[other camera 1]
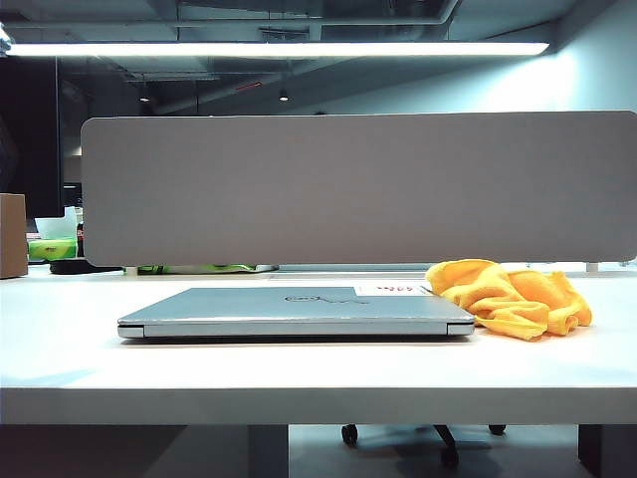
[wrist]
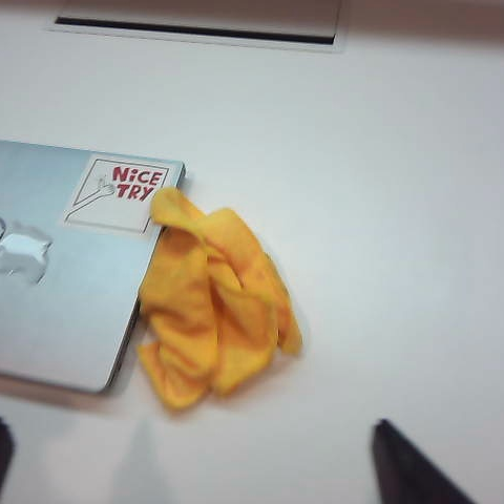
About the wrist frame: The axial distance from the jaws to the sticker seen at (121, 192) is 348 mm.
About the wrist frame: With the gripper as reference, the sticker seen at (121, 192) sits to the left.
